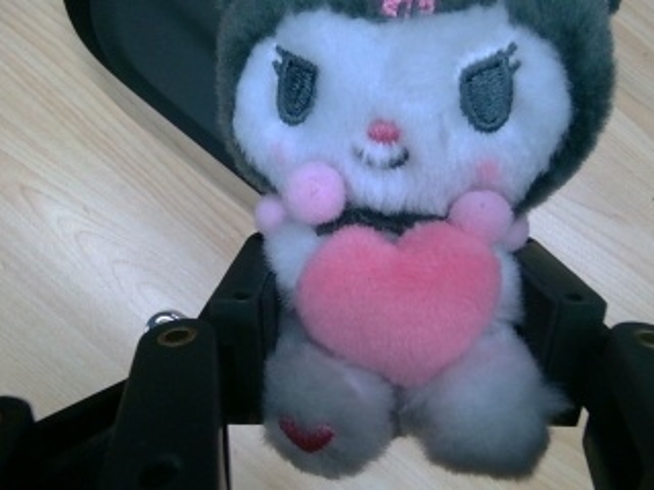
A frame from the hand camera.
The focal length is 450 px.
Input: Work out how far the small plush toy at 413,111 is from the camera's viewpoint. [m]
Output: 0.073 m.
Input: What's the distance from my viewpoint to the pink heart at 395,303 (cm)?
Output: 7.3 cm.
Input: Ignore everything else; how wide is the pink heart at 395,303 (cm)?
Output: 3.1 cm.
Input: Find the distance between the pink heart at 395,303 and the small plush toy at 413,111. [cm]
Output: 3.2 cm.
